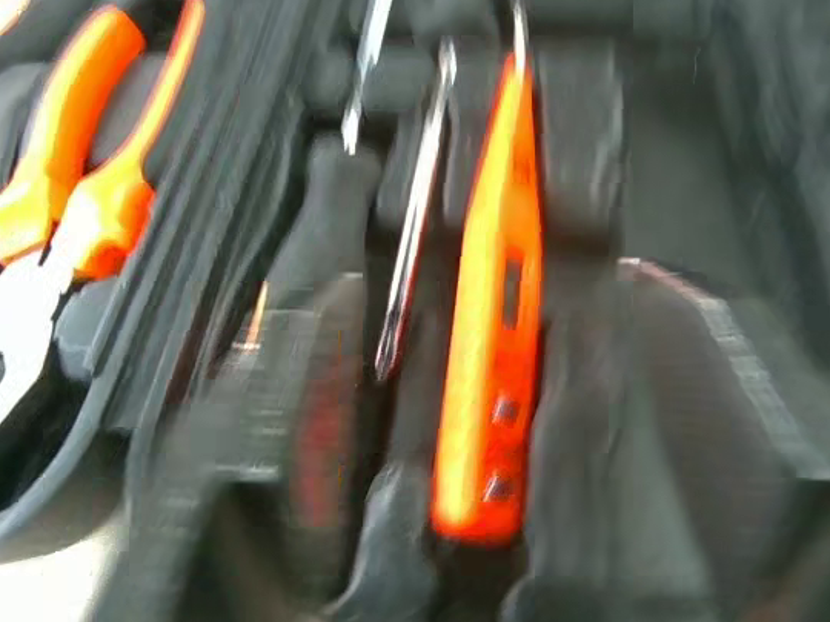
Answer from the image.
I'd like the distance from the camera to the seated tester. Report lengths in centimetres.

11.9

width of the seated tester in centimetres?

1.9

